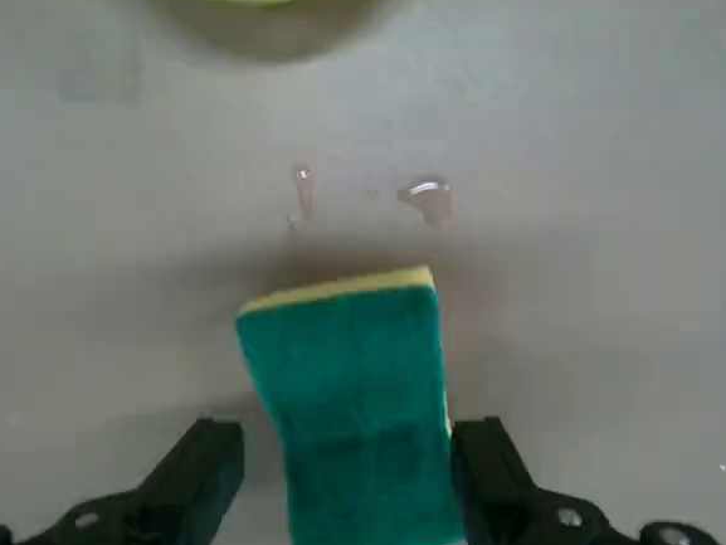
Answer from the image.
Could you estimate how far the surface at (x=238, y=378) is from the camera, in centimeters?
19.8 centimeters
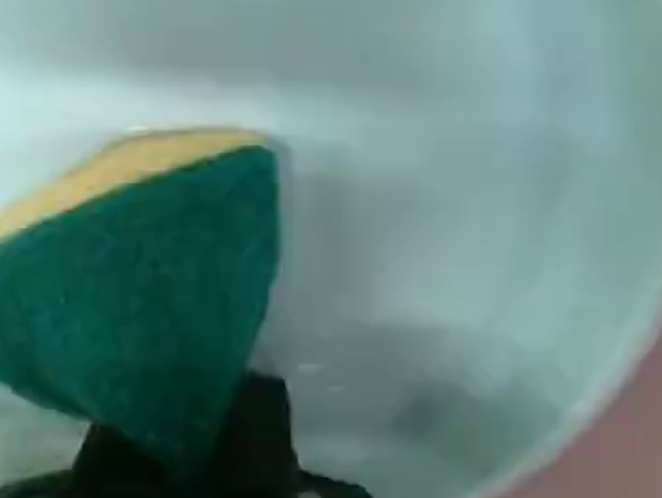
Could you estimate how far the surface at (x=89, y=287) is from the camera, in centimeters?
12.3 centimeters
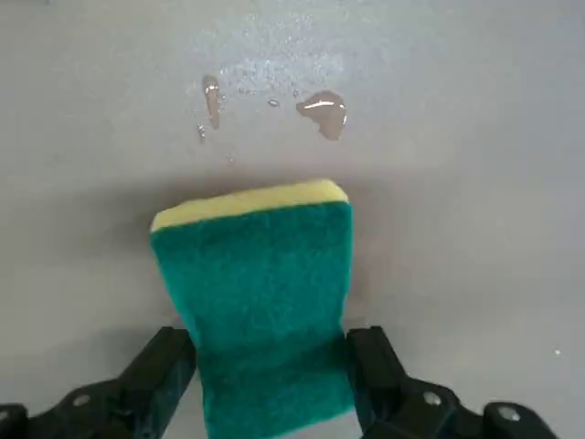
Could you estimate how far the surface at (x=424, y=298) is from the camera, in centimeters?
17.1 centimeters
